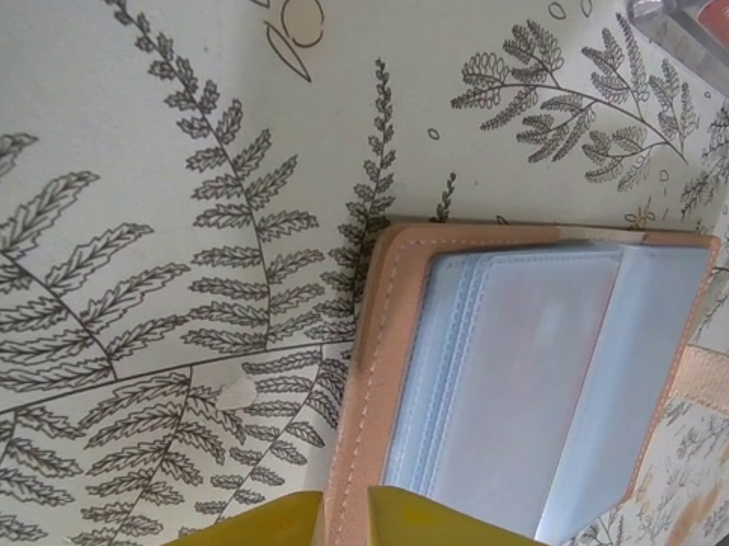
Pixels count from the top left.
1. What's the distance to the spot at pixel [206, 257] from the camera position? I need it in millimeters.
Roughly 84 millimetres.
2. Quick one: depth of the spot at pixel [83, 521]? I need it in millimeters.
Roughly 83 millimetres.
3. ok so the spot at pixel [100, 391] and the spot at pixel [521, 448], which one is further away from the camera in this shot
The spot at pixel [521, 448].
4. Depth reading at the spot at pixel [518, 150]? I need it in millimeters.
Roughly 126 millimetres.
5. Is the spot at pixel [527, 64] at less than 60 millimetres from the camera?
No.
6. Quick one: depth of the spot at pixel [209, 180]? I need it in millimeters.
Roughly 81 millimetres.
